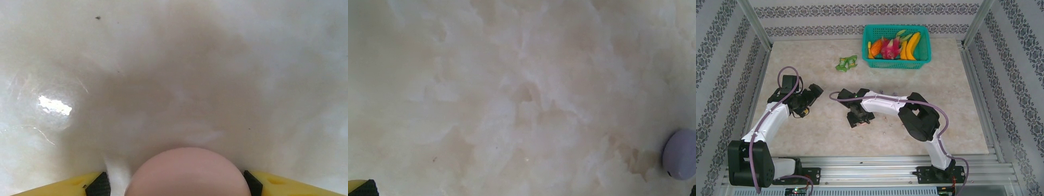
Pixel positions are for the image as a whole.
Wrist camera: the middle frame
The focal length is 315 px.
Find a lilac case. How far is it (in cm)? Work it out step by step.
Pixel: (684, 154)
Edge pixels: (672, 177), (695, 130)
Size in pixels = sqrt((695 - 672)^2 + (177 - 130)^2) = 52 px
Real size: about 4.8 cm
Depth = focal length * real size / size in pixels = 315 * 4.8 / 52 = 29.1 cm
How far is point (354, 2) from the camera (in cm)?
14.1
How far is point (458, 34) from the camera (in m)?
0.170
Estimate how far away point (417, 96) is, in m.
0.166
